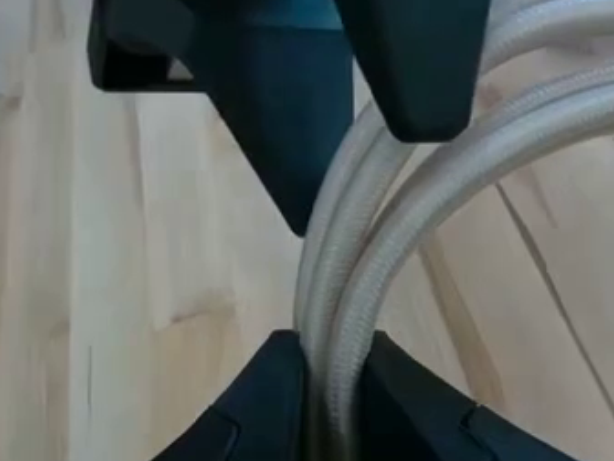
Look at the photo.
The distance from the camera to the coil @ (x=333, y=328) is 4 inches.
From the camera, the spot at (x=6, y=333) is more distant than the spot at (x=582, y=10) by 8 inches.
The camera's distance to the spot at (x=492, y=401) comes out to 9 inches.
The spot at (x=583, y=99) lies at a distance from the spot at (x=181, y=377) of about 9 inches.
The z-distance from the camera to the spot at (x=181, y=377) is 10 inches.
